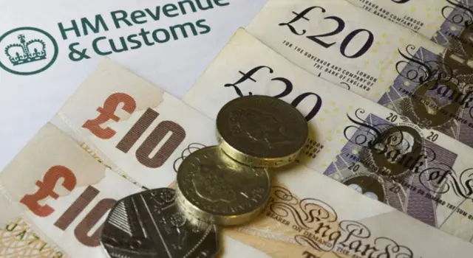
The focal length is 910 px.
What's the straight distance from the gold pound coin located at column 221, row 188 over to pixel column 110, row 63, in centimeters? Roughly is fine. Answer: 5 centimetres.
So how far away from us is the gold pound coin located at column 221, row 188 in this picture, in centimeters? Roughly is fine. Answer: 21 centimetres.
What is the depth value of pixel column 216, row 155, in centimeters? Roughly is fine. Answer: 22 centimetres.
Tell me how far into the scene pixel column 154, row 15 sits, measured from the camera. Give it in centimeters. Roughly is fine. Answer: 26 centimetres.
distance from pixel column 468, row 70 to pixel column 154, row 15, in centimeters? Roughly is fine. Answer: 9 centimetres.
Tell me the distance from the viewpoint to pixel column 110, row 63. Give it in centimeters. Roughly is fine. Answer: 24 centimetres.
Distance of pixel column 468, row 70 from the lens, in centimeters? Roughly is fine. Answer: 25 centimetres.
